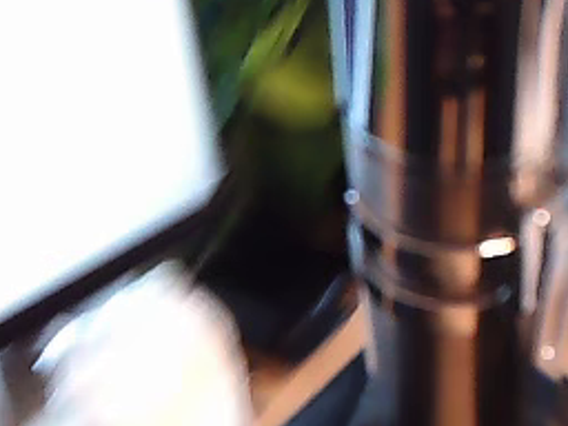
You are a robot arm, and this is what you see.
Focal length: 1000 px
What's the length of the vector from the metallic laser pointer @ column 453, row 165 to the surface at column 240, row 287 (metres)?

0.589 metres

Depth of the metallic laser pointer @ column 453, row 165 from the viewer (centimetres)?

7.3 centimetres

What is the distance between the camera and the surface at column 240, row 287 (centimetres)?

65.8 centimetres

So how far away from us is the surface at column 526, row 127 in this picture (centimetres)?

7.1 centimetres

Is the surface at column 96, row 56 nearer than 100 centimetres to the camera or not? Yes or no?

yes

